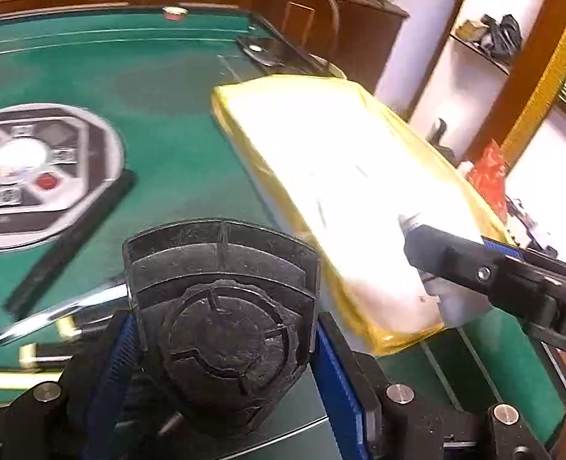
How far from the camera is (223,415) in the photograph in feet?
0.315

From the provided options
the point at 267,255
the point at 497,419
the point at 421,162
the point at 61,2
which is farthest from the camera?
the point at 61,2

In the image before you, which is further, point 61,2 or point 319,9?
point 319,9

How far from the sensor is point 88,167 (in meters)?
0.281

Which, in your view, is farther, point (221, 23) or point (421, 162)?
point (221, 23)

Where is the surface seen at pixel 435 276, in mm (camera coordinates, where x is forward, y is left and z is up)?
(164, -70, -21)

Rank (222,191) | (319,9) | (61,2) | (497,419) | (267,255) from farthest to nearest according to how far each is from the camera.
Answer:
(319,9) > (61,2) > (222,191) > (267,255) > (497,419)

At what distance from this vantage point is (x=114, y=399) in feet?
0.275

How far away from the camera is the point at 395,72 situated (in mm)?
1607

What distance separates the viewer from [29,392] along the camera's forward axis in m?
0.065

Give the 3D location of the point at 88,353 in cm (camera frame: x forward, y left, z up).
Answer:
(8.5, 4.9, -3.3)

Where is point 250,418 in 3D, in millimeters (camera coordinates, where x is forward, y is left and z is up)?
(99, 8, -54)

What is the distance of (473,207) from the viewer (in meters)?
0.336

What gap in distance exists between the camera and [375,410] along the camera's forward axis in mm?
75

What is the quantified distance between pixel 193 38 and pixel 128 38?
99 mm

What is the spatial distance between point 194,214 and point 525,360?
0.324 m

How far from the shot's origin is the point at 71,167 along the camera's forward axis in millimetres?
276

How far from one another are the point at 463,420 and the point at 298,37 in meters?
1.559

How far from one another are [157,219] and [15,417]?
0.731 ft

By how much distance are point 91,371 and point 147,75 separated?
414 mm

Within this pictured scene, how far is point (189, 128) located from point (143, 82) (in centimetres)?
10.7

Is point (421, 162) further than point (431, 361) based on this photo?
Yes

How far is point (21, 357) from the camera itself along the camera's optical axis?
170mm
